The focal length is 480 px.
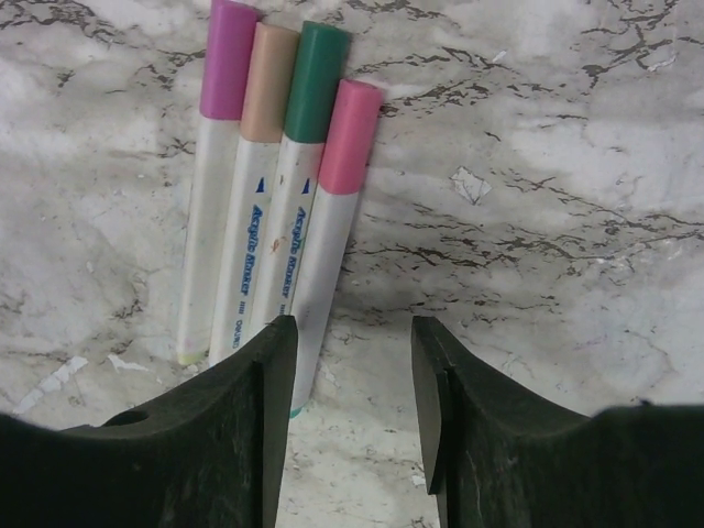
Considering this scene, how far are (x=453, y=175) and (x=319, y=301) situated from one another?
6.0 cm

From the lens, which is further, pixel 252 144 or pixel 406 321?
pixel 406 321

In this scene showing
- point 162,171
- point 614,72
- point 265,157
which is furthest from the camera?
point 162,171

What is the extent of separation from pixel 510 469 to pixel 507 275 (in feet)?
0.35

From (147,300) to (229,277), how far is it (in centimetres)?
4.8

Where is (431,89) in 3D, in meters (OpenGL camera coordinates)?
(0.022, 0.048, -0.130)

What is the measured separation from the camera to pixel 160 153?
0.16 m

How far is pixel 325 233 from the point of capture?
0.477ft

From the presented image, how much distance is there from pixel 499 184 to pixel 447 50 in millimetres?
40

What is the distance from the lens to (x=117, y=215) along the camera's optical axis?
0.564ft

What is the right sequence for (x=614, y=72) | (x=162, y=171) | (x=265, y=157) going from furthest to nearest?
(x=162, y=171)
(x=265, y=157)
(x=614, y=72)

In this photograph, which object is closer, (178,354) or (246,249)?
(246,249)

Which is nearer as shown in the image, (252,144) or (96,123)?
(252,144)

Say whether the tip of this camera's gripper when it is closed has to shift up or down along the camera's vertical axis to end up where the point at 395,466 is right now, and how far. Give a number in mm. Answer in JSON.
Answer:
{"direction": "down", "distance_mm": 63}

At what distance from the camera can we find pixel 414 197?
144 mm

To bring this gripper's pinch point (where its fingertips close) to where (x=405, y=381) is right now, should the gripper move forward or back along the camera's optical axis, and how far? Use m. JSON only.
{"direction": "forward", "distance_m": 0.024}

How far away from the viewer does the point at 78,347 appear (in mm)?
204

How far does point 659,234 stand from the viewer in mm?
131

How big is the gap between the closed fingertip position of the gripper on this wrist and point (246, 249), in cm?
4.2

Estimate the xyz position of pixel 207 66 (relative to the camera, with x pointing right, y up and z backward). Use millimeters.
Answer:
(-39, 54, -132)

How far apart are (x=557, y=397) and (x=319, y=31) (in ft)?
0.45

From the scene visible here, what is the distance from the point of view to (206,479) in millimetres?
67

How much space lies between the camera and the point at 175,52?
0.468ft

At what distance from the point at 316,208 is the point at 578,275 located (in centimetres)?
8.2

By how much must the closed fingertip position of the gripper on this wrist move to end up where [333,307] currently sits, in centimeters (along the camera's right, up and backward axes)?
(-0.7, 0.4, -1.8)

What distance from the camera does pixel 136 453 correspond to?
1.89 inches

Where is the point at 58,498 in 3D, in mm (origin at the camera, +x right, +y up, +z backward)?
(-25, -20, -42)
